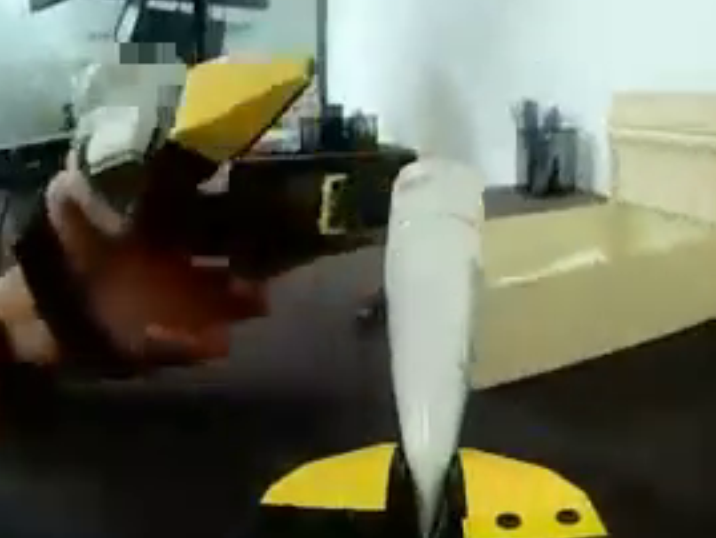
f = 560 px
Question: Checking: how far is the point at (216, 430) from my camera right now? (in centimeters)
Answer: 25.1

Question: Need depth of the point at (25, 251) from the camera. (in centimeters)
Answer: 22.0

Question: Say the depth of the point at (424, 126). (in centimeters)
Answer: 144.7

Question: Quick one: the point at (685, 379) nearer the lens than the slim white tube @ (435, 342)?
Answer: no

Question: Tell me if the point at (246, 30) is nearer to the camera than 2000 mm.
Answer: no

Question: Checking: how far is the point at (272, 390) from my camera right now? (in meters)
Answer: 0.287

